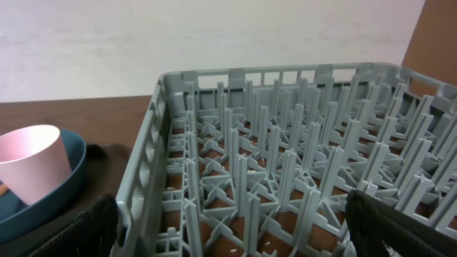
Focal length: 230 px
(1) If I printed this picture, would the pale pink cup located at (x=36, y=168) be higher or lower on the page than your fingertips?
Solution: The pale pink cup located at (x=36, y=168) is higher in the picture.
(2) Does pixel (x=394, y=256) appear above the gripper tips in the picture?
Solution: No.
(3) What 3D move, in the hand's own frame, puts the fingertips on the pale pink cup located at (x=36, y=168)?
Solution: Using the gripper's own axes, the move from the fingertips to the pale pink cup located at (x=36, y=168) is 21.3 centimeters to the left, 7.7 centimeters down and 14.0 centimeters forward.
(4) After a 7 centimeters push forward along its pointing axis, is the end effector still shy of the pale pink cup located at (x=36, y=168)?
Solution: yes
